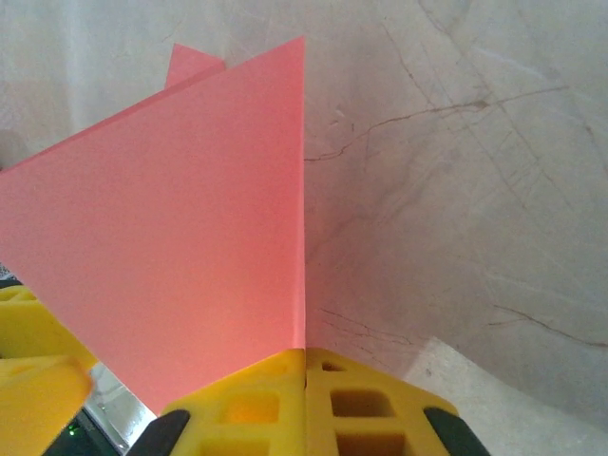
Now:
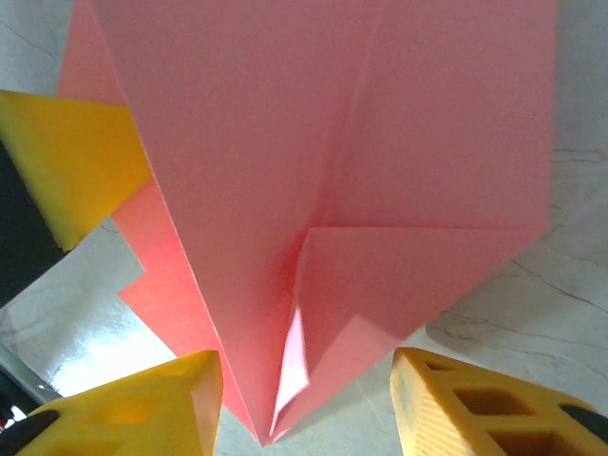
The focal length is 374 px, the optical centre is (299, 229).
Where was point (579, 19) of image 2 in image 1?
[373, 254]
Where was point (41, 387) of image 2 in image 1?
[121, 445]
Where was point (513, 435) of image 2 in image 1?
on the gripper
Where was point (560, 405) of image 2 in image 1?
on the gripper
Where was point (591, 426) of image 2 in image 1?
on the gripper
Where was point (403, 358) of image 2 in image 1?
on the gripper
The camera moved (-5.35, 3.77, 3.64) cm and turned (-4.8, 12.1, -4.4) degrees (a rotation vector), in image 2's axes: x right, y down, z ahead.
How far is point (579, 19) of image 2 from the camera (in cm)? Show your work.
Same point in image 1: (373, 254)
Lens distortion: small
Without the rotation = (373, 254) rotated by (4.8, -12.1, 4.4) degrees = (292, 225)
Parallax in x = 292 - 579 = -287 px
Pixels from centre = 292 - 299 = -7 px
Depth = (focal length * move right - pixels from centre * move ahead) / parallax = (374 * (-5.35) - (-7) * 3.64) / (-287) = (-2000.9 - (-25.48)) / (-287) = -1975.42 / (-287) = 6.9 cm
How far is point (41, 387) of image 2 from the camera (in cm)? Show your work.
Same point in image 1: (121, 445)
Lens distortion: small
Without the rotation = (121, 445) rotated by (4.8, -12.1, 4.4) degrees = (6, 413)
Parallax in x = 6 - 41 = -35 px
Pixels from centre = 6 - 299 = -293 px
Depth = (focal length * move right - pixels from centre * move ahead) / parallax = (374 * (-5.35) - (-293) * 3.64) / (-35) = (-2000.9 - (-1066.52)) / (-35) = -934.38 / (-35) = 26.7 cm
